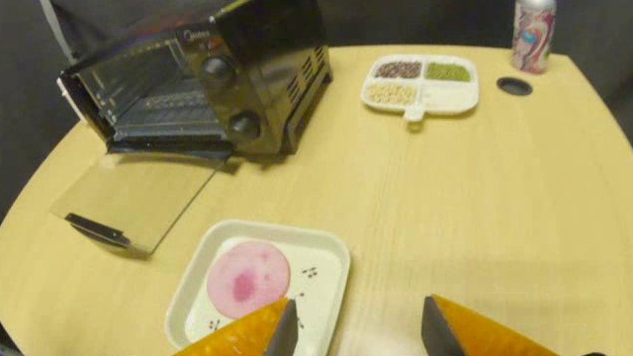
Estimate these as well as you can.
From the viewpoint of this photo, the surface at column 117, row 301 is 11 inches away.
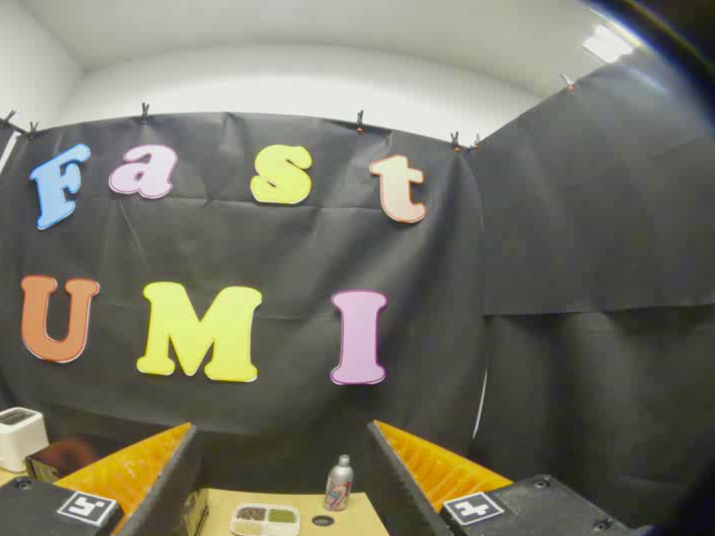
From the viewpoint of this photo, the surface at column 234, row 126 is 42 inches away.
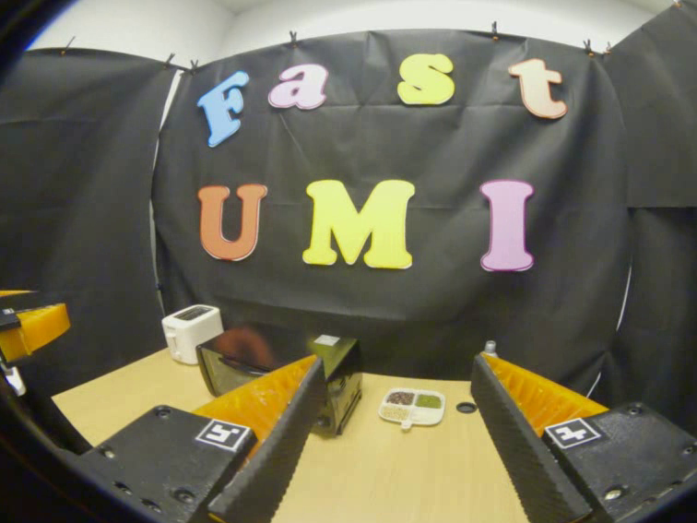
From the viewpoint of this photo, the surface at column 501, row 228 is 29 inches away.
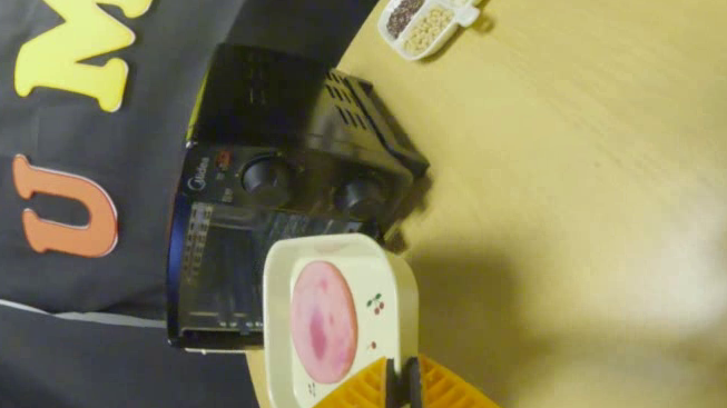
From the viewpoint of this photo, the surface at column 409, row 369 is 5 inches away.
